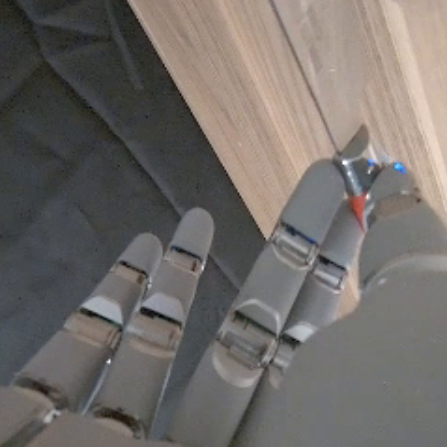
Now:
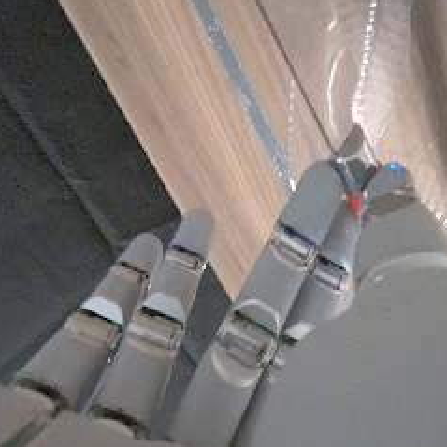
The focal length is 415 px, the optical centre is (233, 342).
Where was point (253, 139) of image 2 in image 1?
out of view
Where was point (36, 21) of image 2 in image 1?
out of view
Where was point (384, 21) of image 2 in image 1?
out of view
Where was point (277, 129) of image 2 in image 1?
out of view
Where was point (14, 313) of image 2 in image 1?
out of view
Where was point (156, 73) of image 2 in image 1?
out of view
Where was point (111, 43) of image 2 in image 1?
out of view
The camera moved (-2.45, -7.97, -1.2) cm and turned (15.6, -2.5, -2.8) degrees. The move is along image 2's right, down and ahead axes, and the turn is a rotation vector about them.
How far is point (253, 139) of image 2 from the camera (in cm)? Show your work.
In image 1: out of view, so can't triangulate
Estimated depth ≈ 32.0 cm
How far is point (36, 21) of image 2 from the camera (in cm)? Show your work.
In image 1: out of view, so can't triangulate
Estimated depth ≈ 47.4 cm
